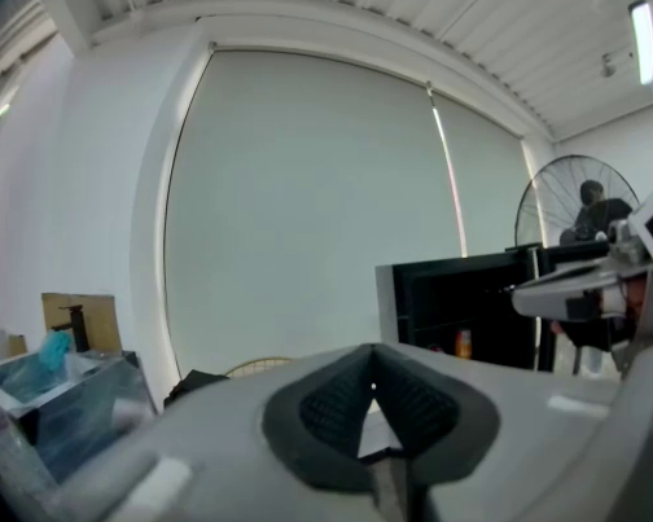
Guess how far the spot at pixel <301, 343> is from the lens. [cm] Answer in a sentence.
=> From the viewpoint of this photo, the spot at pixel <301, 343> is 97.4 centimeters away.
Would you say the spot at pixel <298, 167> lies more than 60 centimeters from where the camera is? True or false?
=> true
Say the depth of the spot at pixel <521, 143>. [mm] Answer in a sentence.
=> The distance from the camera to the spot at pixel <521, 143> is 1532 millimeters.
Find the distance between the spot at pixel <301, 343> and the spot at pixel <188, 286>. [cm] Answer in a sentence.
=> The distance separating the spot at pixel <301, 343> and the spot at pixel <188, 286> is roughly 61.4 centimeters.
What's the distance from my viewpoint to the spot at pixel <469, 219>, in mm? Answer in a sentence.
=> The range from the camera to the spot at pixel <469, 219> is 1218 millimeters.
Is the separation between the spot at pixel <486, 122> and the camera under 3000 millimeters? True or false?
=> true
